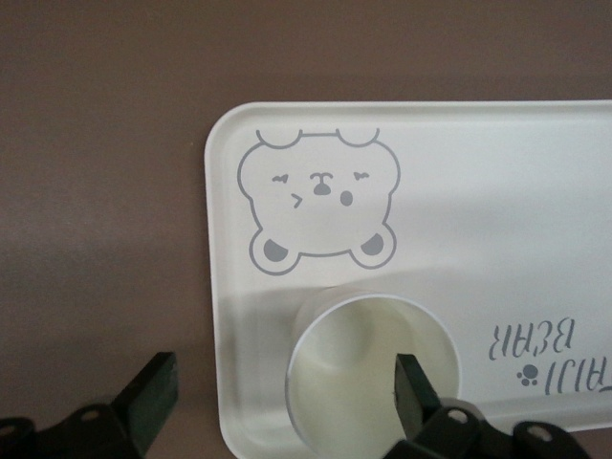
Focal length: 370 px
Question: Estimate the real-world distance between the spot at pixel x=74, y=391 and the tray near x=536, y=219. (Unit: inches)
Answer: 12.5 inches.

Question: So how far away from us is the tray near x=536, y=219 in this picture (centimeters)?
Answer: 25.4 centimeters.

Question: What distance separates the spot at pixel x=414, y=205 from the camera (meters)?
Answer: 0.243 meters.

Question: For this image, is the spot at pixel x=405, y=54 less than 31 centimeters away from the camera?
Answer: Yes.

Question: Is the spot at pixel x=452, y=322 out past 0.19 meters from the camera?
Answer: Yes.

